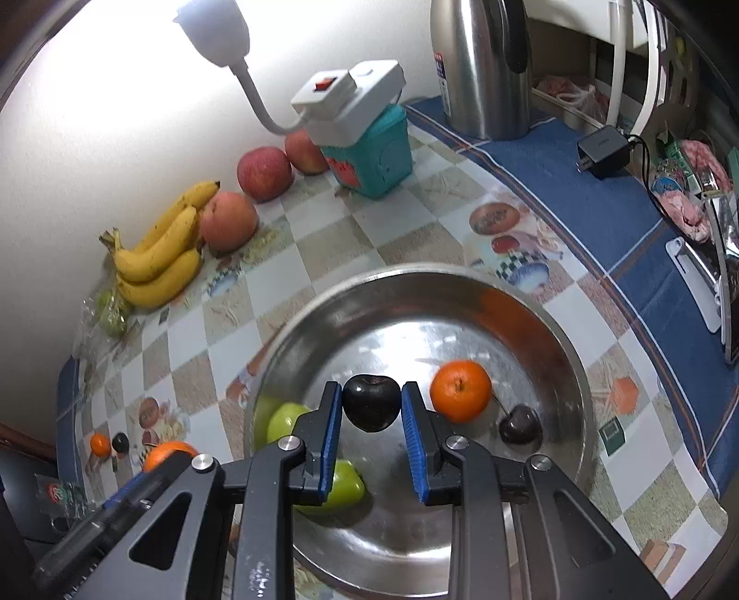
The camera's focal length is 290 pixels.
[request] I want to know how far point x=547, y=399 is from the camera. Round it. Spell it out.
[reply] Sixteen centimetres.
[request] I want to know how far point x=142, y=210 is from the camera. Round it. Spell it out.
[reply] Thirty-two centimetres.
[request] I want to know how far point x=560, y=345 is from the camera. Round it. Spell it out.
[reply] Fifteen centimetres.
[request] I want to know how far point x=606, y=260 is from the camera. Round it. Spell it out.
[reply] Nineteen centimetres.
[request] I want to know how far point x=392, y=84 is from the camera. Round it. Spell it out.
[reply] Nineteen centimetres.
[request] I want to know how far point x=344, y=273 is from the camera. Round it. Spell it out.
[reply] Twenty-five centimetres.
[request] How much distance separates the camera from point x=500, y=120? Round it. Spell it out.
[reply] Twenty-six centimetres.
